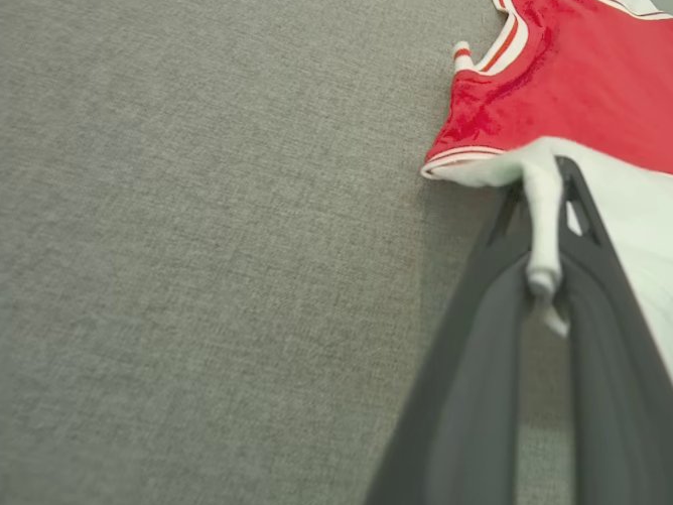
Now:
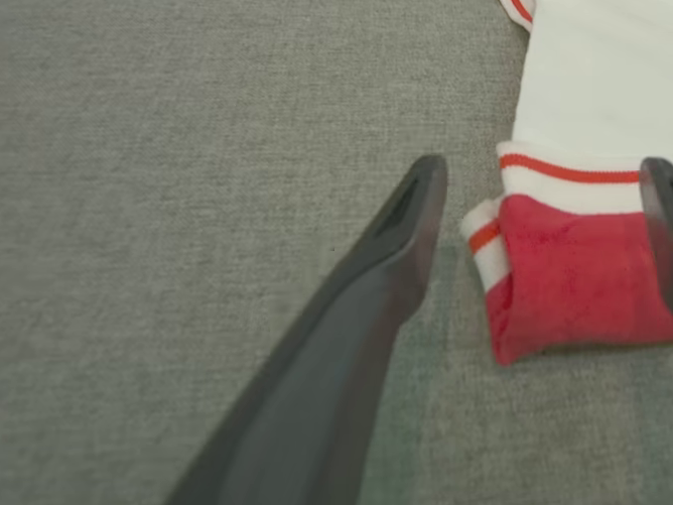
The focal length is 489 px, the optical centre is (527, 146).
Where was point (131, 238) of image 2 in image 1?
[261, 68]
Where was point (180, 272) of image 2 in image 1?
[285, 92]
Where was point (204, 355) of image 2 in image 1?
[290, 131]
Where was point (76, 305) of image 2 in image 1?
[225, 87]
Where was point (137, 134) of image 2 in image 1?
[272, 21]
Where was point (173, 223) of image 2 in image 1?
[285, 69]
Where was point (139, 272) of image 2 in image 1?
[263, 84]
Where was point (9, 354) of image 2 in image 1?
[185, 95]
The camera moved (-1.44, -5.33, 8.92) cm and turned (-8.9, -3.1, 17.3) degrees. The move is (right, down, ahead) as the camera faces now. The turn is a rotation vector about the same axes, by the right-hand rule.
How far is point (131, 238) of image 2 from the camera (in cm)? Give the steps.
In image 1: (261, 68)
Lens distortion: too large to triangulate
Depth: about 11.5 cm
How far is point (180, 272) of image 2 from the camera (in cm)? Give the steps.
In image 1: (285, 92)
Lens distortion: too large to triangulate
Depth: about 11.2 cm
